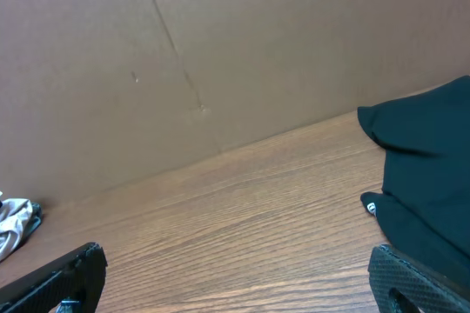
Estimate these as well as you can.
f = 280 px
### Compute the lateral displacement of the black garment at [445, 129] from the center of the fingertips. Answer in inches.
right 11.6 inches

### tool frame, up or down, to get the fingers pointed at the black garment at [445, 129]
down

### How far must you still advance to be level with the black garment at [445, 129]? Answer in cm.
30.8 centimeters

